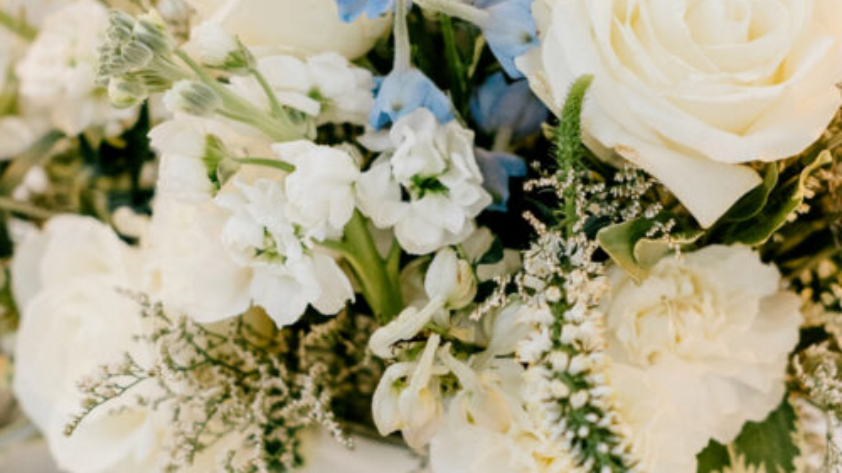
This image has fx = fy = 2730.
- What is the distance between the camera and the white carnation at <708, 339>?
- About 28.2 inches.
